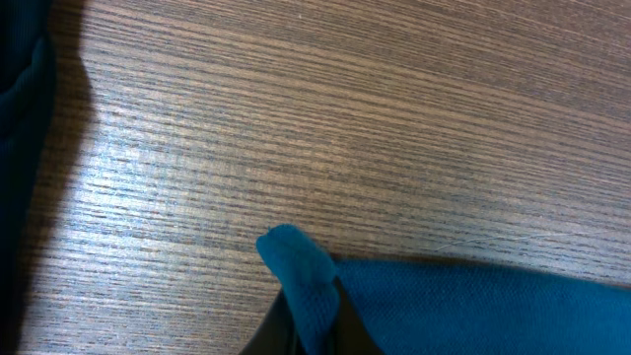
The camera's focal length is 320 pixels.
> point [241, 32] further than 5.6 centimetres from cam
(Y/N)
Y.
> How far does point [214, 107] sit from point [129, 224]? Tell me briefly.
A string stretched from point [129, 224] to point [214, 107] would measure 5 centimetres.
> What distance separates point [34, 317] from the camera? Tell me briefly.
Measured from the camera, point [34, 317] is 9 centimetres away.
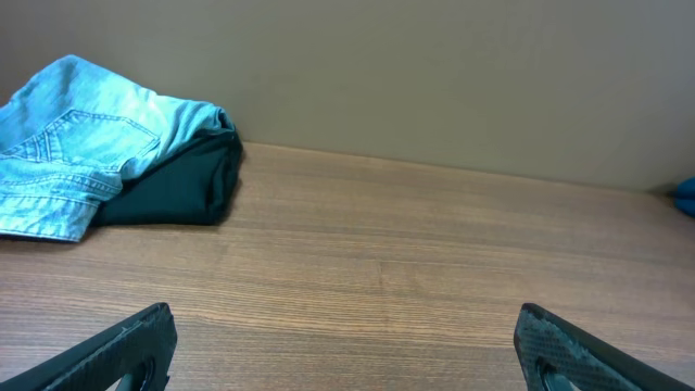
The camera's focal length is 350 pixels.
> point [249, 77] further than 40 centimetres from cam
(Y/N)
Y.
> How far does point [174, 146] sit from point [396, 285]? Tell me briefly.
A string stretched from point [396, 285] to point [174, 146] would measure 32 centimetres.
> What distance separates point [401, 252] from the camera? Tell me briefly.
Measured from the camera, point [401, 252] is 41 centimetres away.
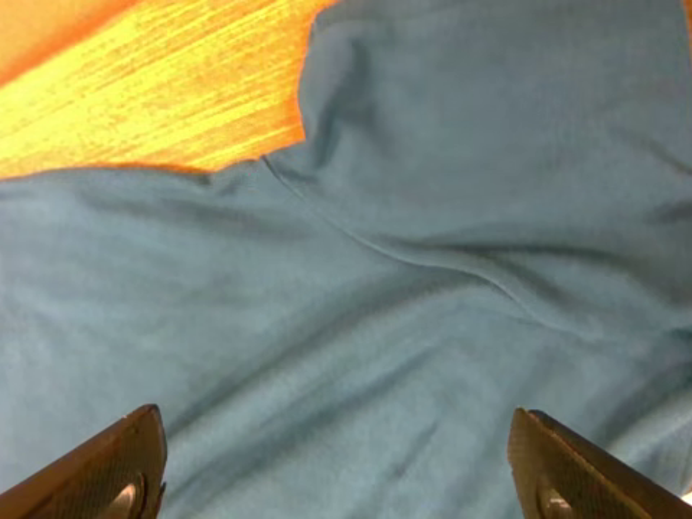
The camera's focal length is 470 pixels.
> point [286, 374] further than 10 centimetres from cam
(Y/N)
Y.
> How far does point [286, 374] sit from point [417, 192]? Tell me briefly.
A string stretched from point [417, 192] to point [286, 374] would measure 12 centimetres.
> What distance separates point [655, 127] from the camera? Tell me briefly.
Measured from the camera, point [655, 127] is 20 centimetres away.
